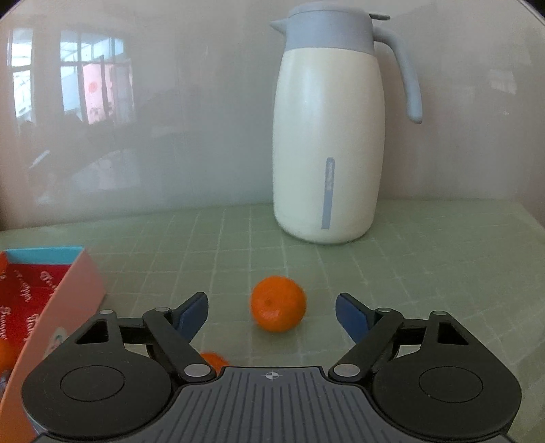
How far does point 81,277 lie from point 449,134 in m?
0.55

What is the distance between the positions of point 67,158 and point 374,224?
1.710 feet

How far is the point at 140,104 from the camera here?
0.31m

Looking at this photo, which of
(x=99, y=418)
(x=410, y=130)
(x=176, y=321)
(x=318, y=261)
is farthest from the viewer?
(x=410, y=130)

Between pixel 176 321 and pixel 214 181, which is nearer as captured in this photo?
pixel 176 321

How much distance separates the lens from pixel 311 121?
0.743 ft

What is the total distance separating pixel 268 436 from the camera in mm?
39

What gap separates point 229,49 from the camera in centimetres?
27.8

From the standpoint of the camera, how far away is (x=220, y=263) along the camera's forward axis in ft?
0.88

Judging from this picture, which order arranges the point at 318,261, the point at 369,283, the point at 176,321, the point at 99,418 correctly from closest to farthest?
the point at 99,418 < the point at 176,321 < the point at 369,283 < the point at 318,261

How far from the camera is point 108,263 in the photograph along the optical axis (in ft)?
0.88

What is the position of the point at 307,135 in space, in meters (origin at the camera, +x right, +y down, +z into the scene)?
(0.033, -0.098, 0.234)

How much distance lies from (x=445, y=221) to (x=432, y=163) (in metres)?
0.12

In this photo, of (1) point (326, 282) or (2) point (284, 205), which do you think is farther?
(2) point (284, 205)

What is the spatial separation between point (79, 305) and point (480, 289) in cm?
40.3

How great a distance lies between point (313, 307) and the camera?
0.704 ft

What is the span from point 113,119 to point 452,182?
600 mm

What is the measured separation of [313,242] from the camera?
0.29 m

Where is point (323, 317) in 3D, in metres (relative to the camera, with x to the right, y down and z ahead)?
(0.043, 0.069, 0.205)

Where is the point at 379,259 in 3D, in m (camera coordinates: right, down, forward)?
(0.117, 0.026, 0.264)

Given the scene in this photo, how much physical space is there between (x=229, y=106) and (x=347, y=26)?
19.9 centimetres

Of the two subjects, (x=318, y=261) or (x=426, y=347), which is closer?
(x=426, y=347)

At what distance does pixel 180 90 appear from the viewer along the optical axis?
304 millimetres
